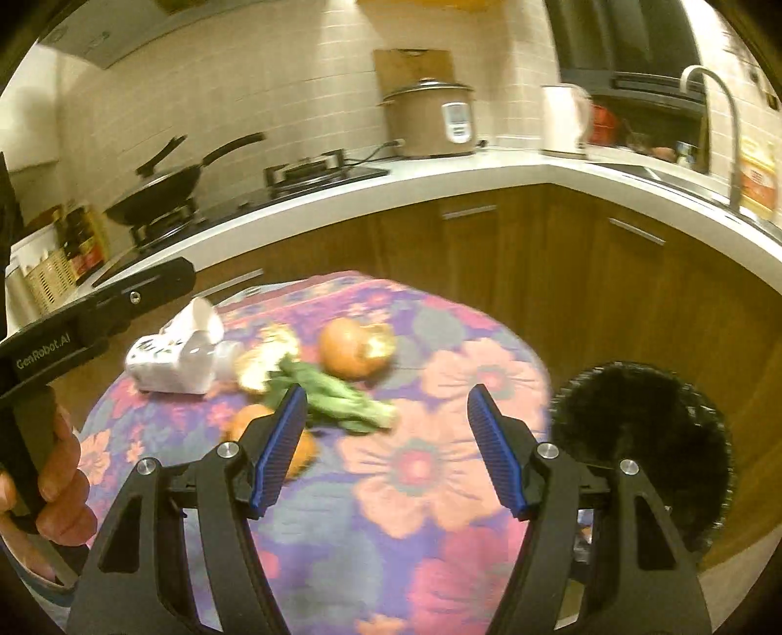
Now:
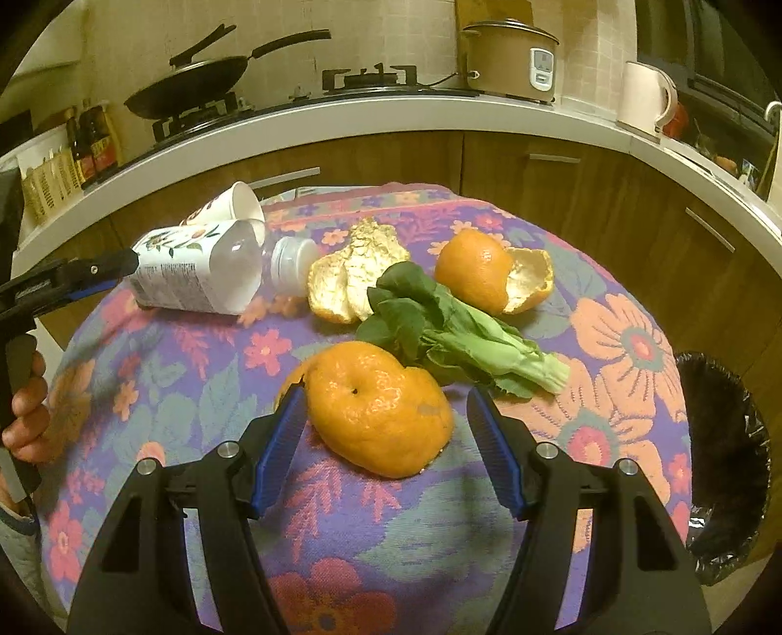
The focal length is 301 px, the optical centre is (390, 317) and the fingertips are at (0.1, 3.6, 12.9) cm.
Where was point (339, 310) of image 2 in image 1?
[257, 386]
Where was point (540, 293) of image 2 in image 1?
[382, 357]
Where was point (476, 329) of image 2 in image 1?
[324, 391]
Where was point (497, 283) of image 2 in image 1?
[354, 354]
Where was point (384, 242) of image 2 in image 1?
[286, 336]
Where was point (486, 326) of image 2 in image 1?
[331, 387]
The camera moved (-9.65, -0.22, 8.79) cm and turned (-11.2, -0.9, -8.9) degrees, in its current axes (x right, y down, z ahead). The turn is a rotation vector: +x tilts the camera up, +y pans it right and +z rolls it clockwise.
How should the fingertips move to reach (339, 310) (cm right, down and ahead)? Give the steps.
Same point in image 1: (257, 386)
Lens distortion: too large to triangulate
Estimated depth ≈ 18.2 cm
Right of the camera = (x − centre x) × depth / focal length = (339 − 390) × 18.2 / 301 = -3.1 cm
Down from the camera = (y − centre y) × depth / focal length = (310 − 317) × 18.2 / 301 = -0.4 cm
From the fingertips = (right, down, depth) − fingertips = (-3.1, -0.4, 18.2) − (0.1, 3.6, 12.9) = (-3.2, -4.0, 5.3) cm
Would the fingertips close on that exact spot? no
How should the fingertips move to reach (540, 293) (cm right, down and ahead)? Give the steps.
Same point in image 1: (382, 357)
Lens distortion: too large to triangulate
Estimated depth ≈ 16.5 cm
Right of the camera ≈ 9.0 cm
Down from the camera ≈ -1.4 cm
From the fingertips = (right, down, depth) − fingertips = (9.0, -1.4, 16.5) − (0.1, 3.6, 12.9) = (8.9, -5.0, 3.6) cm
Would the fingertips close on that exact spot? no
